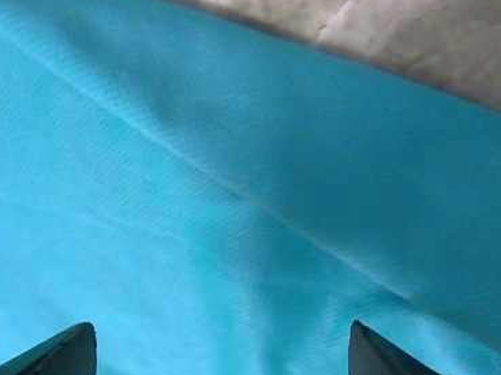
With respect to the gripper, is the fabric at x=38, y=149 located on the left or on the right?
Answer:
Left
If the hand keeps moving straight where it points, how far until the fingertips are level with the fabric in m?
Answer:
~0.070 m
